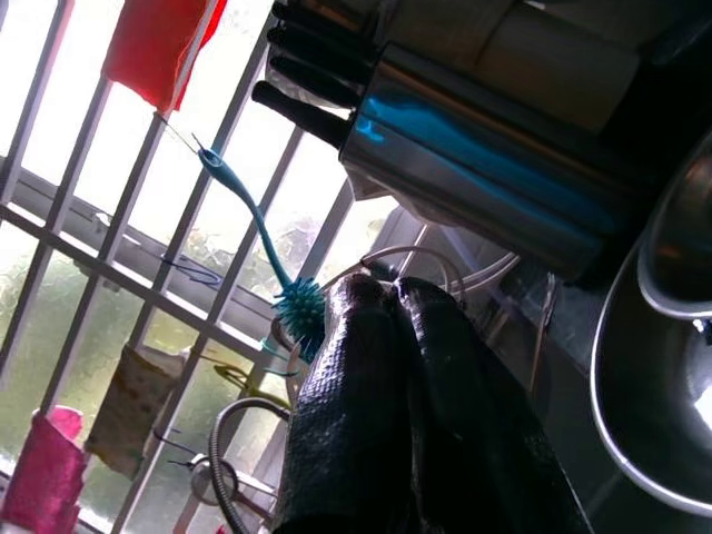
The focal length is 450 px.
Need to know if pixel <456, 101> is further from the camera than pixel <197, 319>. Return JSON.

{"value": false}

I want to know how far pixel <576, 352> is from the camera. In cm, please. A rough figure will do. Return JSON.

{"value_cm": 31}

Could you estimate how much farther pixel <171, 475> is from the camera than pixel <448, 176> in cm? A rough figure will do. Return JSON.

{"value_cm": 41}

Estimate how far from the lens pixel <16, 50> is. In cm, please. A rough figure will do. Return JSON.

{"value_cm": 73}

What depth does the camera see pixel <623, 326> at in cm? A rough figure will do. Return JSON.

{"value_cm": 23}

